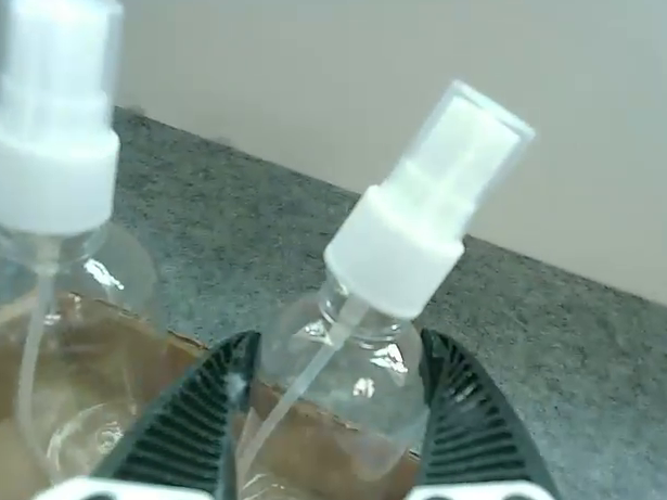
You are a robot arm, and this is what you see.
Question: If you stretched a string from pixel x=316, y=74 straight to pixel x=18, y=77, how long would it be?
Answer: Approximately 8 in.

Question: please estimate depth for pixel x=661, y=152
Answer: Approximately 10 in.

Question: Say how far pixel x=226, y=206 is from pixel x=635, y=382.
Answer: Approximately 9 in.

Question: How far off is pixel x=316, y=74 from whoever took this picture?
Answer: Approximately 11 in.

